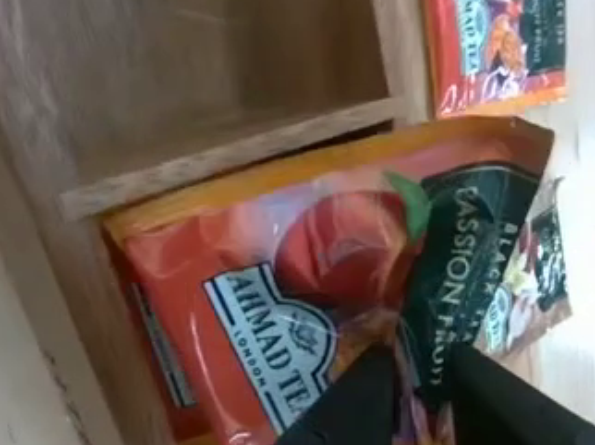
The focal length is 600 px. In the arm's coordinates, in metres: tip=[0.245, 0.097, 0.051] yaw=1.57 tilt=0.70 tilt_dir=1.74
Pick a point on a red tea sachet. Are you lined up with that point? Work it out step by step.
Red tea sachet: at (270, 314)
Spot straight below the gripper: (421, 363)
Error right in the picture ≈ -0.025 m
Error up in the picture ≈ 0.012 m
Picture right, in the arm's axes = (cos(yaw), sin(yaw)) = (cos(1.57), sin(1.57)) = (0.001, 1.000)
Picture up, in the arm's axes = (-sin(yaw), cos(yaw)) = (-1.000, 0.001)
Move = error right · picture right + error up · picture up = -0.025 · (0.001, 1.000) + 0.012 · (-1.000, 0.001) = (-0.012, -0.025) m
New position = tip + move = (0.245, 0.097) + (-0.012, -0.025) = (0.233, 0.072) m
Distance to move = √((-0.012)² + (-0.025)²) = 0.028 m
Lined up (within 0.02 m)? 0.028 ≥ 0.02, so no
